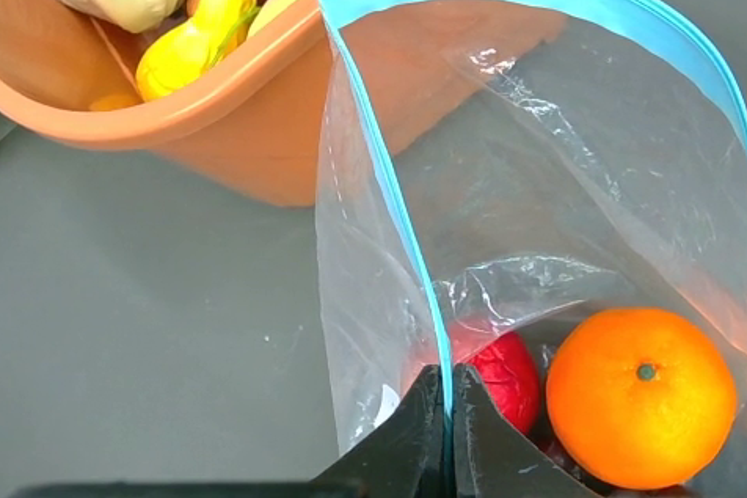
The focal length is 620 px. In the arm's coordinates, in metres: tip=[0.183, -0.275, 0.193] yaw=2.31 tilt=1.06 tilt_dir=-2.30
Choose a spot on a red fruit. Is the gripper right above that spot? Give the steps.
Red fruit: at (504, 379)
Going straight down, the gripper lands at: (517, 399)
Gap right in the picture ≈ 0.000 m
Gap up in the picture ≈ 0.007 m
Picture right, in the arm's axes = (cos(yaw), sin(yaw)) = (cos(2.31), sin(2.31)) = (-0.674, 0.739)
Picture up, in the arm's axes = (-sin(yaw), cos(yaw)) = (-0.739, -0.674)
Move = gap right * picture right + gap up * picture up = 0.000 * (-0.674, 0.739) + 0.007 * (-0.739, -0.674) = (-0.005, -0.005) m
New position = tip + move = (0.183, -0.275) + (-0.005, -0.005) = (0.178, -0.280) m
Distance to move = sqrt((-0.005)^2 + (-0.005)^2) = 0.007 m
Lined up (within 0.02 m)? 0.007 < 0.02, so yes
